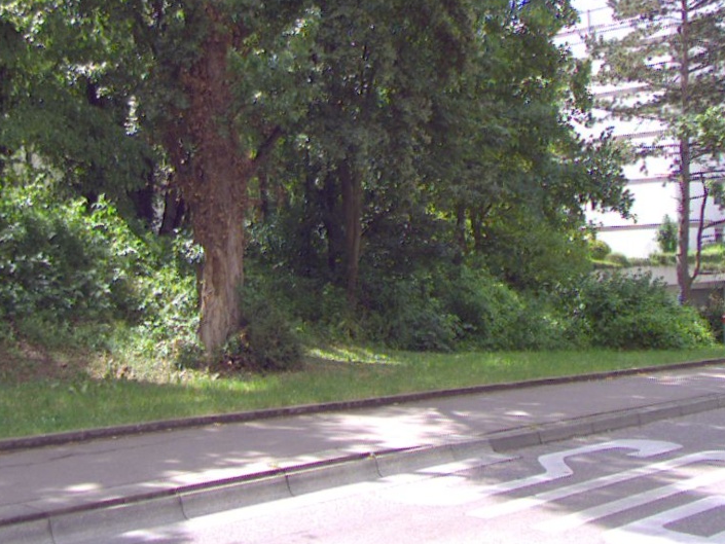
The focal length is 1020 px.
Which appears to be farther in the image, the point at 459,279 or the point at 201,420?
the point at 459,279

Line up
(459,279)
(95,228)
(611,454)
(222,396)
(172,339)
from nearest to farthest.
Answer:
(611,454), (222,396), (172,339), (95,228), (459,279)

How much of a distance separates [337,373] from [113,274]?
407 cm

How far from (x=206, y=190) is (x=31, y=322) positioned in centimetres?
292

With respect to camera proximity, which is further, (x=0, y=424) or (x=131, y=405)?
(x=131, y=405)

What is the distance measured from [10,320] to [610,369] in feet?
27.3

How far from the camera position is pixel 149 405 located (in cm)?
931

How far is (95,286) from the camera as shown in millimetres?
14542

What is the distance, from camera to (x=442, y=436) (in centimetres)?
885

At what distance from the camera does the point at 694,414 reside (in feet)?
38.8

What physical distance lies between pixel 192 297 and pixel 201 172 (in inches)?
94.0

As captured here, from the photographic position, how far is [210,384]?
11.1 metres

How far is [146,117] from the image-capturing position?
13.1m

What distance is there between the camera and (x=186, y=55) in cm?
1271

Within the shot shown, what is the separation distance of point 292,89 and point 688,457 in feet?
19.4

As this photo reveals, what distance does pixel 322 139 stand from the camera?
13757mm

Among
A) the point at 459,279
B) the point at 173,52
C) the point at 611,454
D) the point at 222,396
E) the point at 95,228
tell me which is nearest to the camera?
the point at 611,454

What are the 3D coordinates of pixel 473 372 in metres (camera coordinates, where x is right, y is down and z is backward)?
(1.33, 1.21, -13.26)

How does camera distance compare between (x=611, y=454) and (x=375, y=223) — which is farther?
(x=375, y=223)

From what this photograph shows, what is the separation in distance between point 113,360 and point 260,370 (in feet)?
6.32

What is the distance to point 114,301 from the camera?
566 inches

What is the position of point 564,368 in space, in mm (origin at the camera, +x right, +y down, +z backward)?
(2580, 1235, -14295)

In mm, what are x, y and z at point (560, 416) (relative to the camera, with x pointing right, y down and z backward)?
(1842, 1341, -10340)
